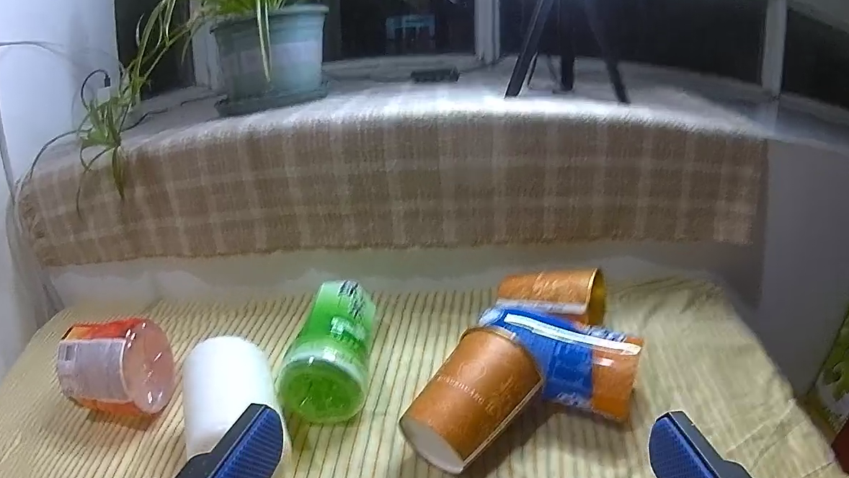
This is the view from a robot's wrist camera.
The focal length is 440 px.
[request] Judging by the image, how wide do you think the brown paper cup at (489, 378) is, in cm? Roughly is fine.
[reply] The brown paper cup at (489, 378): about 6 centimetres.
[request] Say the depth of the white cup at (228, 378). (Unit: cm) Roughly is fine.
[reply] It's 26 centimetres away.
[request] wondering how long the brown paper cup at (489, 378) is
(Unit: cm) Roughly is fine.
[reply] Estimated 10 centimetres.
